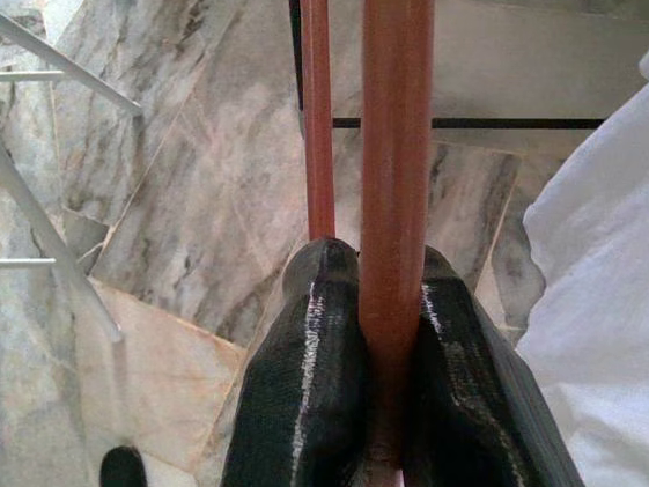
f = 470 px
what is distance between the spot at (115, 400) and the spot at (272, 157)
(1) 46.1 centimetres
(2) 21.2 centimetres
1
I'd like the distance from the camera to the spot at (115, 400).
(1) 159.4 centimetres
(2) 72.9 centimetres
2
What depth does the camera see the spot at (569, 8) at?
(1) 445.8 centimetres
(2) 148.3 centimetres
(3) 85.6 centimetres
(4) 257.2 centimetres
3
